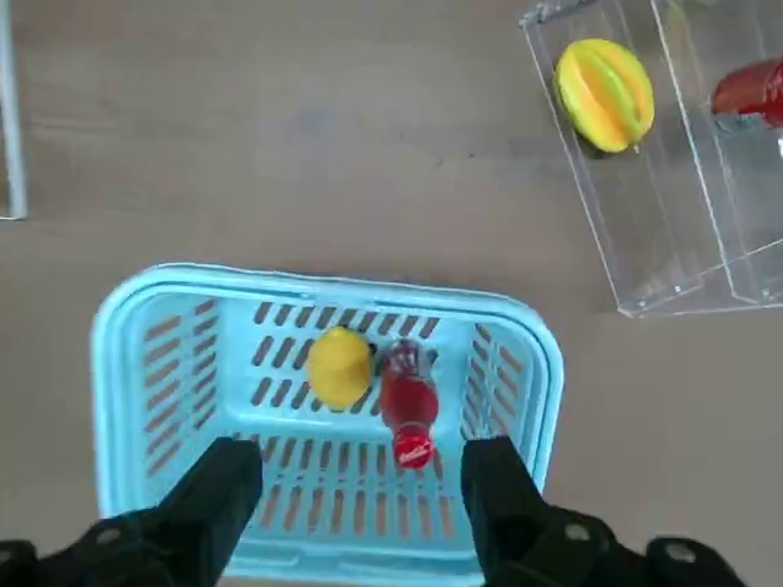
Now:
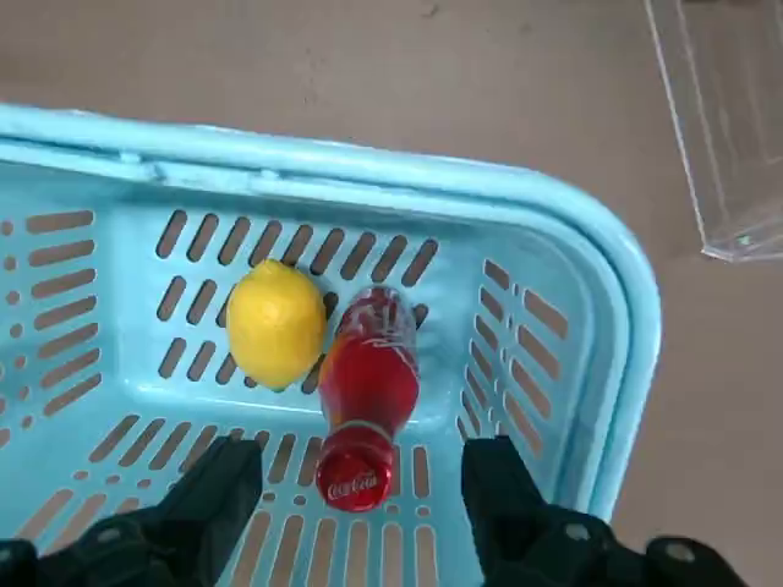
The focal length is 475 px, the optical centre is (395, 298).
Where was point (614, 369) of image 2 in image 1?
[542, 391]
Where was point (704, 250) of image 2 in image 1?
[618, 309]
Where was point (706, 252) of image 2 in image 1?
[620, 310]
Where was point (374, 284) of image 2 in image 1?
[401, 337]
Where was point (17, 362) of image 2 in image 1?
[185, 396]
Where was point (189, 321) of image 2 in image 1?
[274, 365]
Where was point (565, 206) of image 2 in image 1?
[514, 315]
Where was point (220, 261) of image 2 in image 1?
[297, 325]
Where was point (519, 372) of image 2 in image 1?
[497, 393]
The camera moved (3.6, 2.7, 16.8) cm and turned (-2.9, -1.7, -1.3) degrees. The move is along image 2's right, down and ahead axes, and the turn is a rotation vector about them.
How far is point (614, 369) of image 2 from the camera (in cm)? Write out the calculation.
Same point in image 1: (542, 391)
Lens distortion: small
With the camera's turn undone = (542, 391) rotated by (2.9, 1.7, 1.3) degrees = (554, 370)
Shift in x = 554 − 614 = -60 px
Pixels from centre = 554 − 395 = 159 px
Depth = (focal length × move right − pixels from centre × move ahead) / shift = (475 × 3.6 − 159 × 16.8) / (-60) = (1710 − 2671.2) / (-60) = -961.2 / (-60) = 16.0 cm
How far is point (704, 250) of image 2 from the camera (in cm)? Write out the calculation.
Same point in image 1: (618, 309)
Lens distortion: small
With the camera's turn undone = (618, 309) rotated by (2.9, 1.7, 1.3) degrees = (635, 290)
Shift in x = 635 − 704 = -69 px
Pixels from centre = 635 − 395 = 240 px
Depth = (focal length × move right − pixels from centre × move ahead) / shift = (475 × 3.6 − 240 × 16.8) / (-69) = (1710 − 4032) / (-69) = -2322 / (-69) = 33.7 cm
